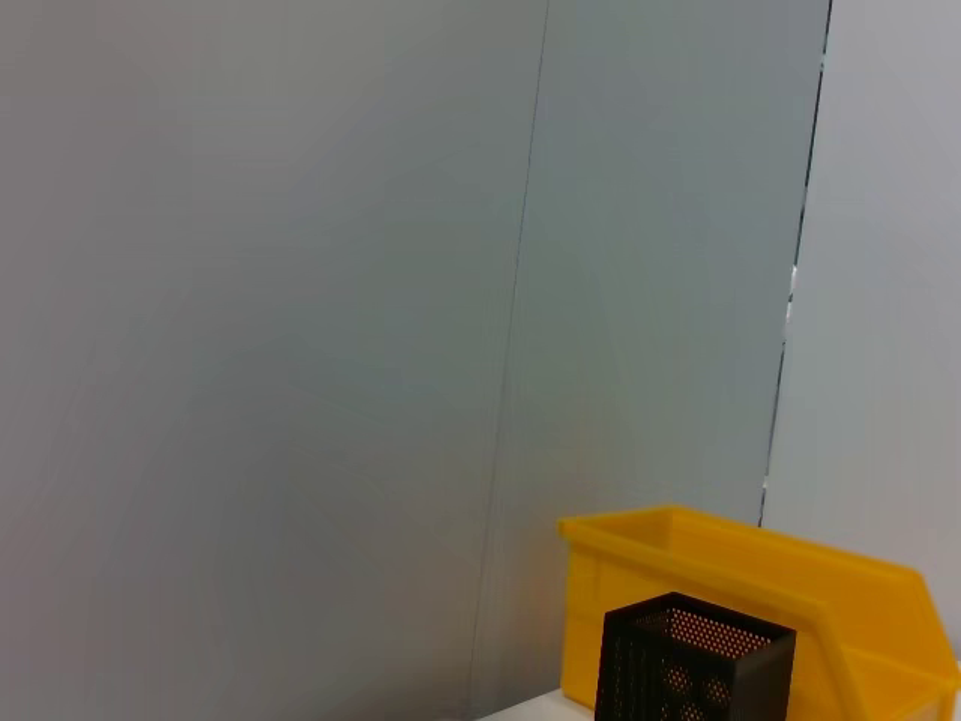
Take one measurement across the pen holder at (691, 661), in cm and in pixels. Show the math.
Physical size ≈ 9.5 cm
Edges: (601, 656), (793, 656)
Size in pixels = 793 - 601 = 192 px
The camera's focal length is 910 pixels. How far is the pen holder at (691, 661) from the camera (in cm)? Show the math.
Depth = focal length * physical size / size in pixels = 910 * 9.5 / 192 = 45.0 cm
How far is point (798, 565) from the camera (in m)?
0.625
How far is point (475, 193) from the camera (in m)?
0.577
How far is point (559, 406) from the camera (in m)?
0.658
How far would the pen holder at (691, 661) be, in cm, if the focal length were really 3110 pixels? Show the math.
Depth = focal length * physical size / size in pixels = 3110 * 9.5 / 192 = 153.9 cm
